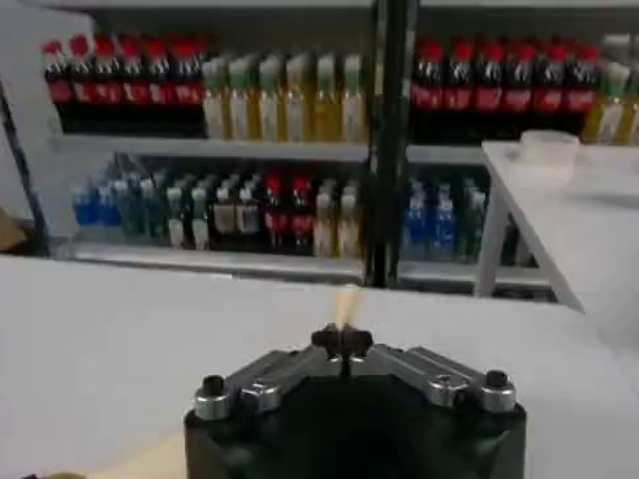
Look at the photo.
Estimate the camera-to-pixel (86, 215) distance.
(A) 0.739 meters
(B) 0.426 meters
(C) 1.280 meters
(C)
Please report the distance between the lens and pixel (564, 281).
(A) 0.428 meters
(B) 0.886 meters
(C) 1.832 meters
(A)
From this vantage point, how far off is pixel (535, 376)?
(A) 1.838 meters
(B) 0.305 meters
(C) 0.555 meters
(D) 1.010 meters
(B)
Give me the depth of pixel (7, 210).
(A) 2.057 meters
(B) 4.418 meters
(A)
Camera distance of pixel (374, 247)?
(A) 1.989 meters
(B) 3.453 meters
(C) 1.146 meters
(C)
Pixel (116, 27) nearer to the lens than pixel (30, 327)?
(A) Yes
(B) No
(B)
